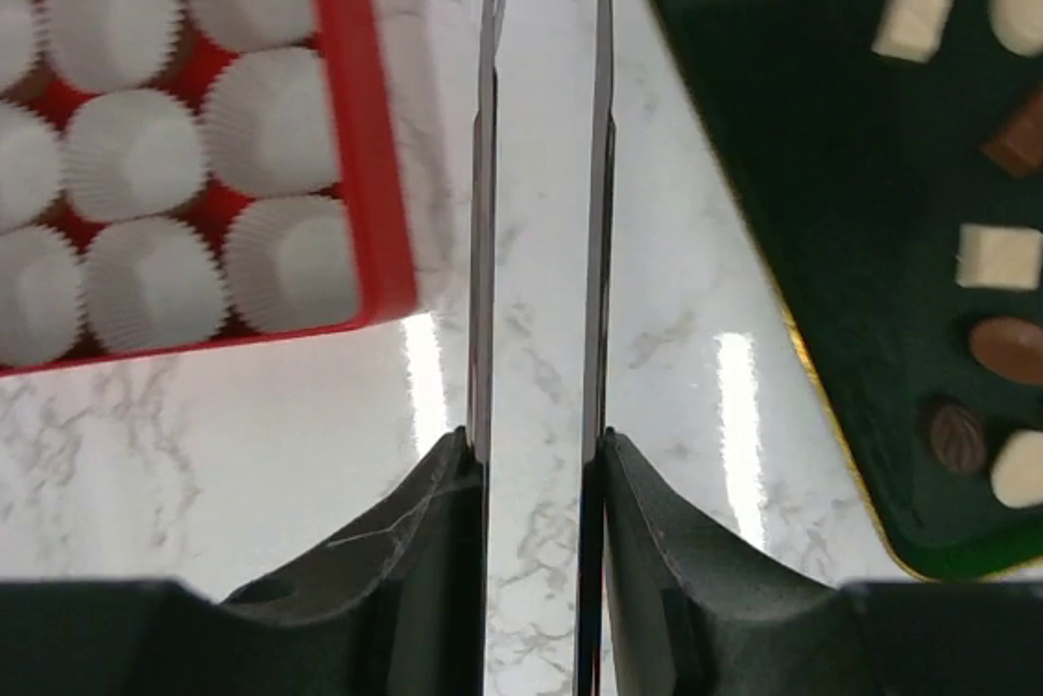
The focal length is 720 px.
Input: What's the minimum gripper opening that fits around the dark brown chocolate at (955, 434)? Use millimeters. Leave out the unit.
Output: 24
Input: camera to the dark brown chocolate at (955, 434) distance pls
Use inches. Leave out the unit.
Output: 12.1
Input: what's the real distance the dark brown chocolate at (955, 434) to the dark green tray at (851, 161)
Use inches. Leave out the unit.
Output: 5.0
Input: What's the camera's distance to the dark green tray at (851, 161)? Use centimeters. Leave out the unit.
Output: 31.6
